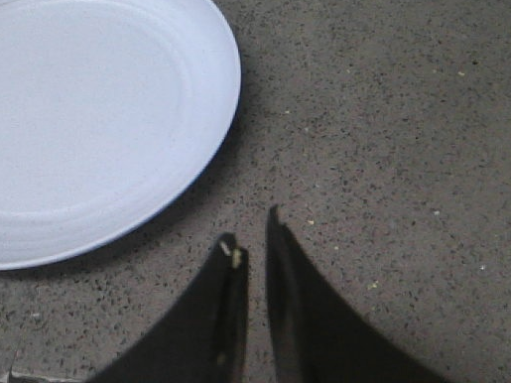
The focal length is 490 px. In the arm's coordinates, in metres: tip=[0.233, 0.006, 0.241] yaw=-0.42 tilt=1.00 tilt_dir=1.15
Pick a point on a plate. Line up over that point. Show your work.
Plate: at (86, 65)
Spot straight below the gripper: (258, 267)
Offset right in the image: about -0.109 m
Offset up in the image: about 0.185 m
Image right, in the arm's axes = (cos(yaw), sin(yaw)) = (cos(-0.42), sin(-0.42)) = (0.913, -0.408)
Image up, in the arm's axes = (-sin(yaw), cos(yaw)) = (0.408, 0.913)
Move = offset right * image right + offset up * image up = -0.109 * (0.913, -0.408) + 0.185 * (0.408, 0.913) = (-0.024, 0.213) m
New position = tip + move = (0.233, 0.006) + (-0.024, 0.213) = (0.209, 0.219) m
Distance to move = sqrt((-0.024)^2 + 0.213^2) = 0.214 m
Lined up before the move (within 0.02 m)? 0.214 >= 0.02, so no
